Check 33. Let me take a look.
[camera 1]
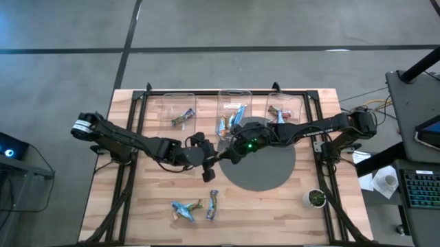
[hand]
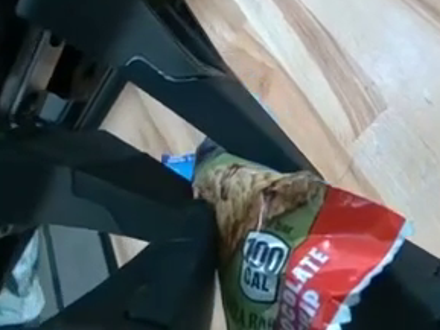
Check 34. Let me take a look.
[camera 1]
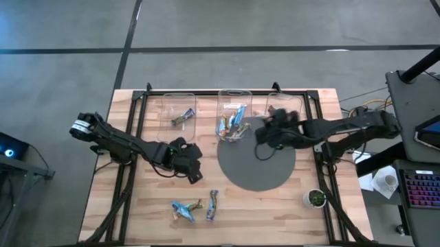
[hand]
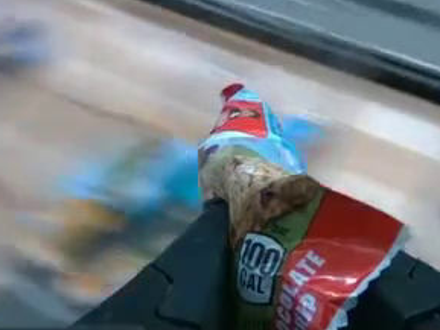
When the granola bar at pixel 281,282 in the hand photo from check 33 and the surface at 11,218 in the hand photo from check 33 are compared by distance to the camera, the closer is the granola bar at pixel 281,282 in the hand photo from check 33.
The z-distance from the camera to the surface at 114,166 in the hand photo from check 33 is 129mm.
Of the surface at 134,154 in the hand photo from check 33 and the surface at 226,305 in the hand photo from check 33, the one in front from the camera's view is the surface at 226,305 in the hand photo from check 33.
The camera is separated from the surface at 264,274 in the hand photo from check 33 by 78mm.
